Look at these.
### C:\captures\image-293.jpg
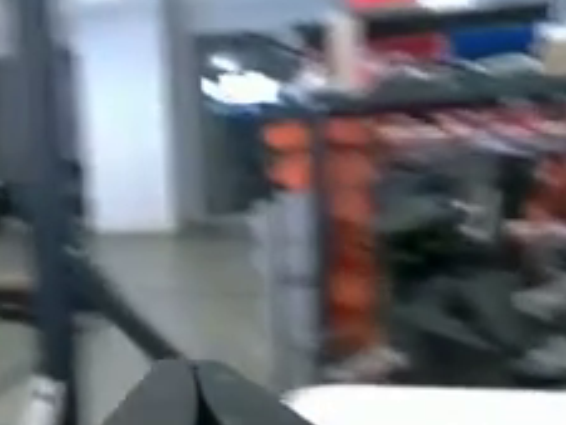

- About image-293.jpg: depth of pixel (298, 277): 2.77 m.
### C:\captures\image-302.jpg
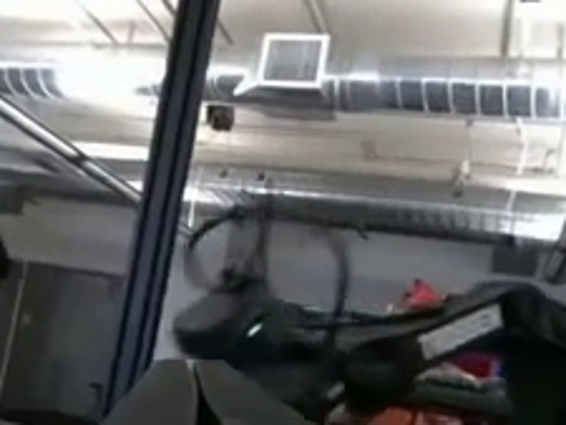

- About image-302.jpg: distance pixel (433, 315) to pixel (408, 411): 1.94 m.
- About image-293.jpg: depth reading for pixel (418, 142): 2.43 m.
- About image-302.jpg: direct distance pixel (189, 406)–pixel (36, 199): 5.14 m.
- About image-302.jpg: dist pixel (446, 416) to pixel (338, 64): 1.92 m.
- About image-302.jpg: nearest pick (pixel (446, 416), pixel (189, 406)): Pixel (189, 406).
